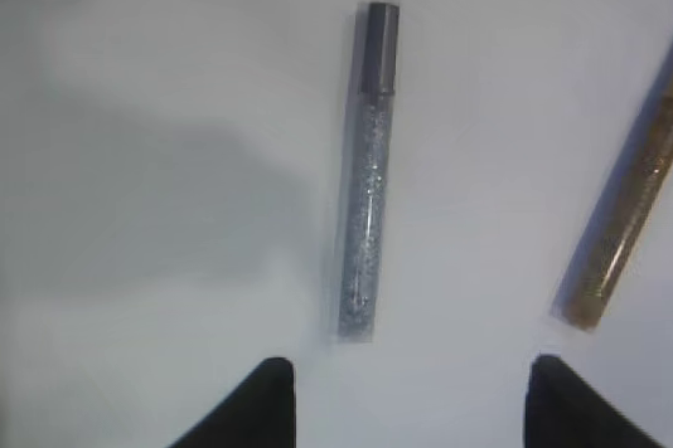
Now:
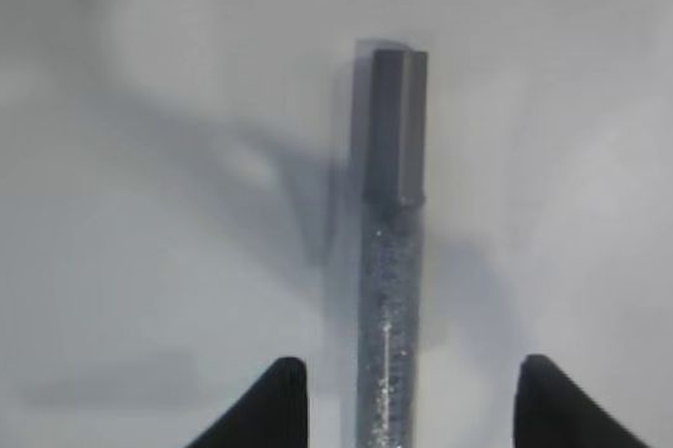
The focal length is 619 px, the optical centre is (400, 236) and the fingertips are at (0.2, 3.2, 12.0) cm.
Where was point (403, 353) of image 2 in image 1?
[379, 178]
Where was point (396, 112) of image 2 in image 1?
[381, 37]
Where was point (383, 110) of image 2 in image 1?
[373, 35]
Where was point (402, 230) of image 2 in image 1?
[381, 108]
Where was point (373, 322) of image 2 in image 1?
[361, 161]
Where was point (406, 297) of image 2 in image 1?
[381, 146]
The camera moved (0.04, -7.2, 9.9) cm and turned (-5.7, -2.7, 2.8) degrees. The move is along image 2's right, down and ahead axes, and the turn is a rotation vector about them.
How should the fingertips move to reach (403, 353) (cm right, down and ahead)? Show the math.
In image 1: (379, 178)
Lens distortion: small
Without the rotation = (379, 178) rotated by (5.7, 2.7, -2.8) degrees = (404, 116)
Shift in y = 116 - 353 = -237 px
Pixels from centre = 116 - 236 = -120 px
Depth = (focal length * move down - pixels from centre * move ahead) / shift = (619 * (-7.2) - (-120) * 9.9) / (-237) = (-4456.8 - (-1188)) / (-237) = -3268.8 / (-237) = 13.8 cm
Right of the camera = (x - centre x) * depth / focal length = (403 - 400) * 13.8 / 619 = 0.1 cm
Down from the camera = (y - centre y) * depth / focal length = (353 - 236) * 13.8 / 619 = 2.6 cm
Offset = (right, down, depth) - fingertips = (0.1, 2.6, 13.8) - (0.2, 3.2, 12.0) = (-0.1, -0.6, 1.8) cm
Between the fingers? no
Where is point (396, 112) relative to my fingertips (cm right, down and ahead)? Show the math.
In image 1: (381, 37)
Lens distortion: small
Without the rotation = (381, 37) rotated by (5.7, 2.7, -2.8) degrees = (398, -33)
Shift in y = -33 - 112 = -145 px
Pixels from centre = -33 - 236 = -269 px
Depth = (focal length * move down - pixels from centre * move ahead) / shift = (619 * (-7.2) - (-269) * 9.9) / (-145) = (-4456.8 - (-2663.1)) / (-145) = -1793.7 / (-145) = 12.4 cm
Right of the camera = (x - centre x) * depth / focal length = (396 - 400) * 12.4 / 619 = -0.1 cm
Down from the camera = (y - centre y) * depth / focal length = (112 - 236) * 12.4 / 619 = -2.5 cm
Offset = (right, down, depth) - fingertips = (-0.1, -2.5, 12.4) - (0.2, 3.2, 12.0) = (-0.3, -5.7, 0.4) cm
Between the fingers? no
